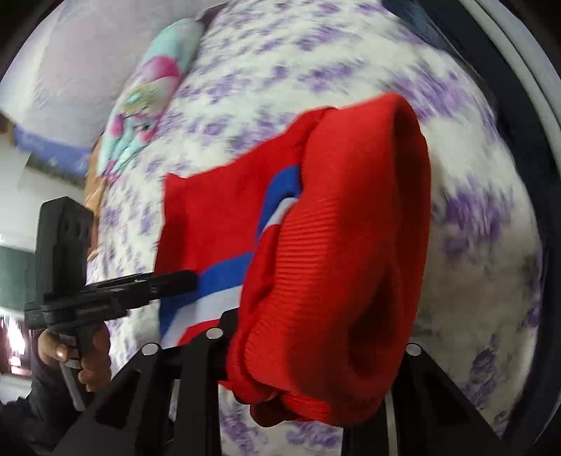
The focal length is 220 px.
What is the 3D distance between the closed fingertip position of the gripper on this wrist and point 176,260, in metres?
0.118

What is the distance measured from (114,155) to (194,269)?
53.1cm

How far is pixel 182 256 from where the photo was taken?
0.620ft

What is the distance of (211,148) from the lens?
232 mm

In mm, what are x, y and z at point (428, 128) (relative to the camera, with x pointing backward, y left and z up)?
(-102, -95, 71)

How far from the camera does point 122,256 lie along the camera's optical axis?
37.8 cm

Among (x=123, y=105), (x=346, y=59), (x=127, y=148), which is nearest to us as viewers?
(x=346, y=59)

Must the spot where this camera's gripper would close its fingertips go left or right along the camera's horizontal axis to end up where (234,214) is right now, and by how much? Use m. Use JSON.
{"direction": "left", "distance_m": 0.035}

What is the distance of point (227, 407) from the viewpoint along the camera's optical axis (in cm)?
15.4

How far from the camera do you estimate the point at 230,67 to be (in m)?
0.265

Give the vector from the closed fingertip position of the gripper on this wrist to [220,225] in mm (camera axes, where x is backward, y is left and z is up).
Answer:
(-35, 48, 47)

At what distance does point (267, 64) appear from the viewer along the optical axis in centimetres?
21.0

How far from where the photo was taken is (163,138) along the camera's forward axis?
1.071 feet

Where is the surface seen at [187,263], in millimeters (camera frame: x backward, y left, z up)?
(-186, 86, -23)

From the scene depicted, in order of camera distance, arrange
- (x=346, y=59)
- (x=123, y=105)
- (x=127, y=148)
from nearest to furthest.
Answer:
(x=346, y=59), (x=123, y=105), (x=127, y=148)

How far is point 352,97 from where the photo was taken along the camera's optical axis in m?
0.137

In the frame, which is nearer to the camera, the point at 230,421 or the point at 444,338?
the point at 444,338

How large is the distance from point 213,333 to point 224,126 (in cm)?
22.8

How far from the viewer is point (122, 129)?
348 millimetres

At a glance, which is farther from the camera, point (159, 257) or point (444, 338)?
point (159, 257)

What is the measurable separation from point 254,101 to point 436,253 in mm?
225

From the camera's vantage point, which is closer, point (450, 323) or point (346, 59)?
point (450, 323)

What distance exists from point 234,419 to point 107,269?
21.05 inches

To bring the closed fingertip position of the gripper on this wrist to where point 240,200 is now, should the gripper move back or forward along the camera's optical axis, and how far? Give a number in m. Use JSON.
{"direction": "forward", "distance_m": 0.024}

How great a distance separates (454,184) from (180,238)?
0.726ft

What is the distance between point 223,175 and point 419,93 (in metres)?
0.166

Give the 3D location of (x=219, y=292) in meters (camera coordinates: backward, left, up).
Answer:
(-0.148, 0.044, -0.039)
